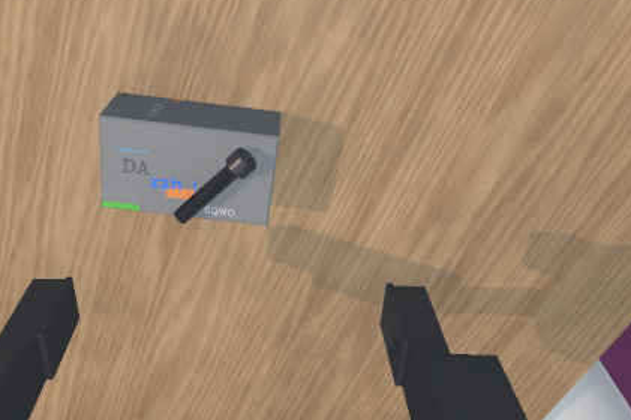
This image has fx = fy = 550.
Lining up with the box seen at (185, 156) — what's the left/right and up/down move for the gripper? I need it in mm. A rough figure will do. Format: JSON Positive means left and down. -> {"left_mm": 17, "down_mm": -29}
Where do I need to move, side to side and up and down, to be pointing at the bolt? I need it in mm. A rough figure will do. Format: JSON Use signs: + is left and down. -> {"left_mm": 5, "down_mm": -23}
Depth of the box from the viewer? I need it in mm. A rough figure will do. Format: JSON -> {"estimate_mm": 189}
